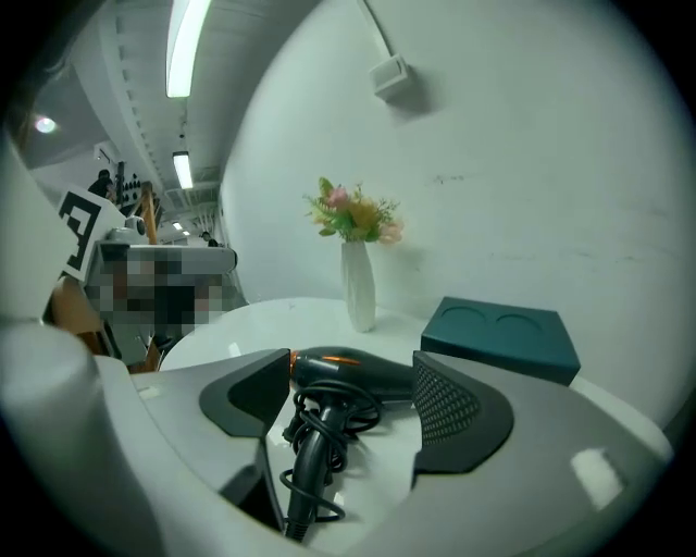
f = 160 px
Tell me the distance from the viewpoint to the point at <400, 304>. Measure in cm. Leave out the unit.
43.2
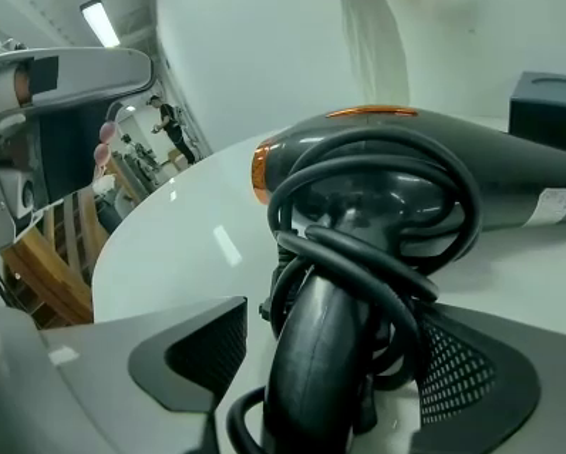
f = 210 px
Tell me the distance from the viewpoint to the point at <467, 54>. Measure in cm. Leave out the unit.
17.0
